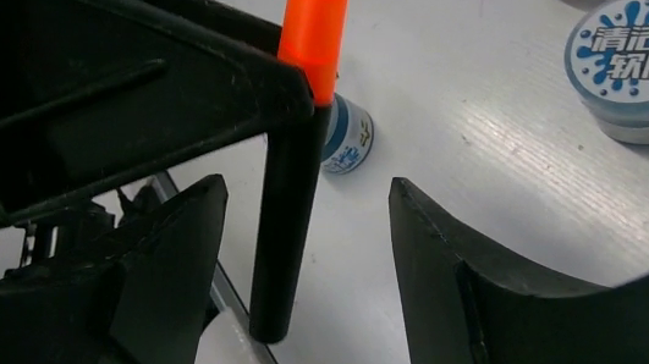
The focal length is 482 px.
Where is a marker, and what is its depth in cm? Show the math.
Position in the image: (294, 204)
Endpoints: (267, 153), (319, 160)
Apparent span = sqrt((319 - 267)**2 + (160 - 153)**2) = 52 px
True span ~ 1.3 cm
Depth = focal length * true span / apparent span = 482 * 1.3 / 52 = 12.1 cm
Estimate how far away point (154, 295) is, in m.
0.089
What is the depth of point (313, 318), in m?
0.386
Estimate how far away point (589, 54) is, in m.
0.249
